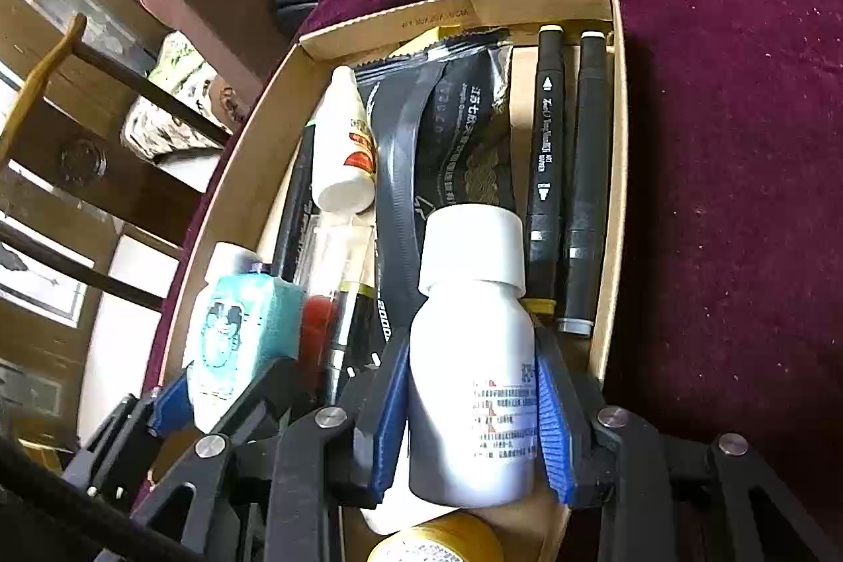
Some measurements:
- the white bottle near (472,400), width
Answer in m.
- About 0.032 metres, judging by the image.
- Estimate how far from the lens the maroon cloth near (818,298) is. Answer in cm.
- I'd estimate 11.0 centimetres.
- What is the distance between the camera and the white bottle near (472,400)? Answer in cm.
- About 9.2 centimetres.
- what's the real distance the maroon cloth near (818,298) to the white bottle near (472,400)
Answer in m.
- Best guess: 0.132 metres.
